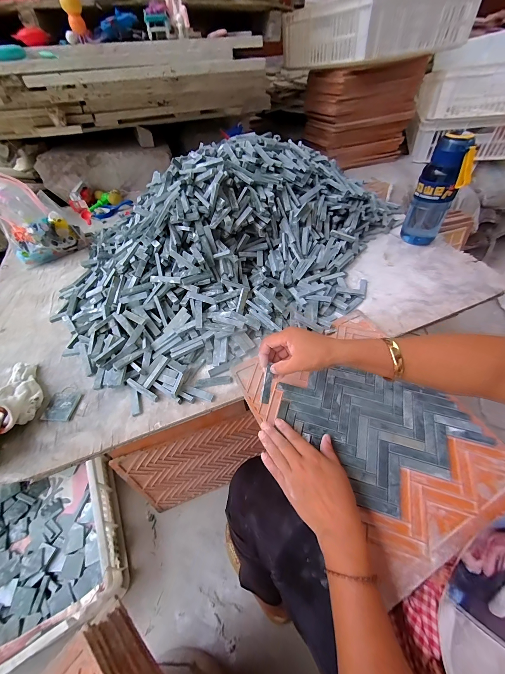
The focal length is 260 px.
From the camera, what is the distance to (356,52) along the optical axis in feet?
2.678

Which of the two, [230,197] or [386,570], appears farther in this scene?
[230,197]

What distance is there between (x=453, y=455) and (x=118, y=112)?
1.142m

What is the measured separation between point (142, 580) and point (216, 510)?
21.3 cm

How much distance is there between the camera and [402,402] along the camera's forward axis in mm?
412

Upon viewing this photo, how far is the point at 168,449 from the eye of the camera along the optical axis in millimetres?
581

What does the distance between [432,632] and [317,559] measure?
12.2cm

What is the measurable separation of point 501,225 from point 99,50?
157.0 cm

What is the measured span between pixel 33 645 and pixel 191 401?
20.07 inches

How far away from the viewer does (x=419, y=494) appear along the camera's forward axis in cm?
34.3

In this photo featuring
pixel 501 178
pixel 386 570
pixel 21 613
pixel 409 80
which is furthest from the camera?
pixel 501 178

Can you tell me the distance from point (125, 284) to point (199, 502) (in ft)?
2.020

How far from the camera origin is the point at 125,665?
297 millimetres

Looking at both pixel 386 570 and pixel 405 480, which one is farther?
pixel 405 480

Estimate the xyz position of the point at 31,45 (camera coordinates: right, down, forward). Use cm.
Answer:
(-49.5, -65.3, 58.4)

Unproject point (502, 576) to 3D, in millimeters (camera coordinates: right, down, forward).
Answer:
(198, 189, 206)

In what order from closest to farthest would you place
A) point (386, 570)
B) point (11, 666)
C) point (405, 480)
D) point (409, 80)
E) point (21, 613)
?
point (386, 570) → point (405, 480) → point (11, 666) → point (21, 613) → point (409, 80)

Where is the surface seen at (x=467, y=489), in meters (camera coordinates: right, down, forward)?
(0.282, 0.200, 0.342)

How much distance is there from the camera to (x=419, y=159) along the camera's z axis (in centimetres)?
107.2

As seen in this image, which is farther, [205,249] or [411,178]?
[411,178]

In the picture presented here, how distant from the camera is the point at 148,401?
1.455ft

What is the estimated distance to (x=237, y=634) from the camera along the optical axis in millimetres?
565

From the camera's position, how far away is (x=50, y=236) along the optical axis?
652 millimetres
